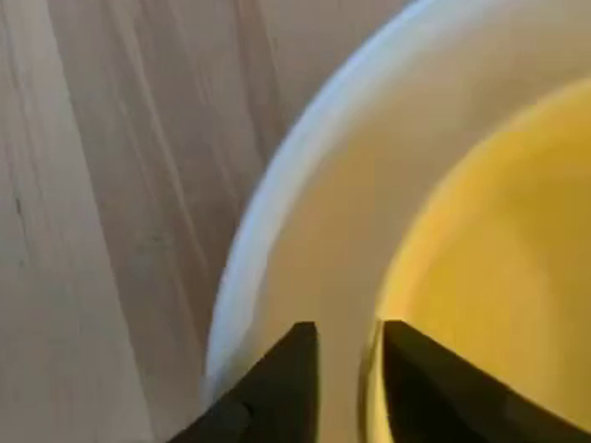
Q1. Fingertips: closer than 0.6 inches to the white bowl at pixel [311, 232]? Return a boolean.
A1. False

